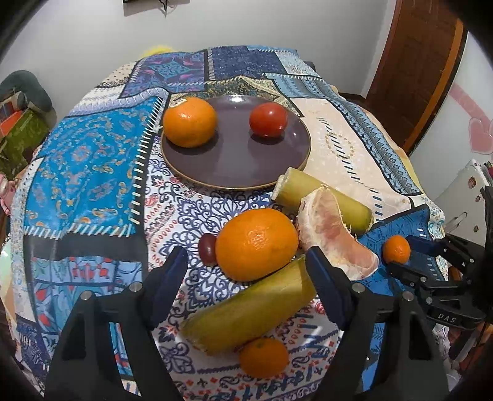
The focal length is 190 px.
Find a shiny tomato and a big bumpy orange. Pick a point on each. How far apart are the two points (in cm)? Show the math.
Shiny tomato: at (268, 120), depth: about 21.8 cm
Big bumpy orange: at (257, 244), depth: about 11.9 cm
Gap across the image: about 12.6 cm
Depth gap = 21.8 - 11.9 = 9.9 cm
Straight-line distance = sqrt(gap across the image^2 + depth gap^2) = sqrt(12.6^2 + 9.9^2) = 16.0 cm
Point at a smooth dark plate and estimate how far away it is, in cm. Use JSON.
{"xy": [234, 167], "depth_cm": 21.6}
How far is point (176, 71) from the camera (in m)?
0.39
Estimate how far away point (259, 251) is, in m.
0.12
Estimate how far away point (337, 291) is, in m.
0.07
